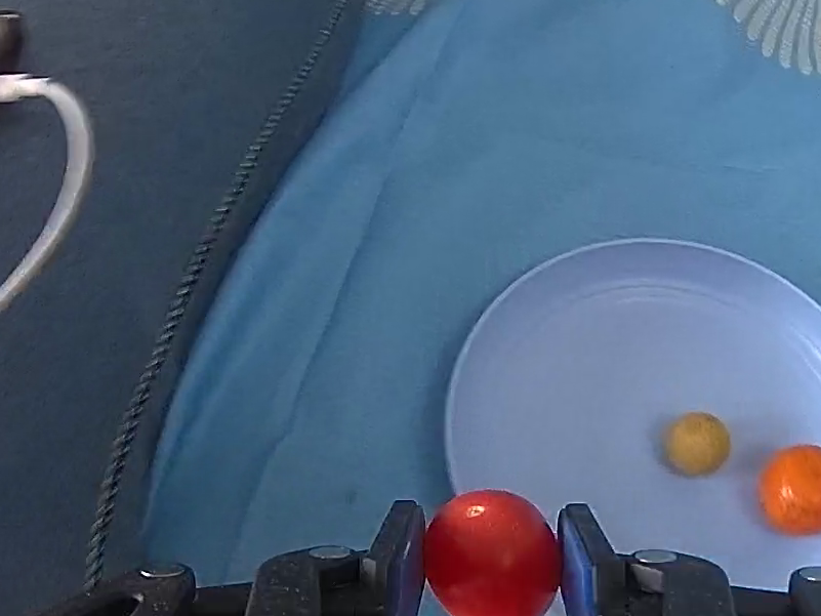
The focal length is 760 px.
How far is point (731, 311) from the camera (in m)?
0.36
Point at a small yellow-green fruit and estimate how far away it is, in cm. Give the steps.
Location: (694, 444)
Endpoints: (662, 444), (731, 444)
Apparent size = 731 − 662 = 69 px
Real size ≈ 3.0 cm
Distance from the camera = focal length × real size / apparent size = 760 × 3.0 / 69 = 33.0 cm
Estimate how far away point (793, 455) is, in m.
0.30
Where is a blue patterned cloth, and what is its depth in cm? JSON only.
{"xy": [723, 186], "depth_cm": 41.5}
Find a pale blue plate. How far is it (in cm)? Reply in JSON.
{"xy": [569, 350], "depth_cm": 34.1}
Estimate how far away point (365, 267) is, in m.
0.38
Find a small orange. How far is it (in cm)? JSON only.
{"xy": [802, 488], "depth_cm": 28.8}
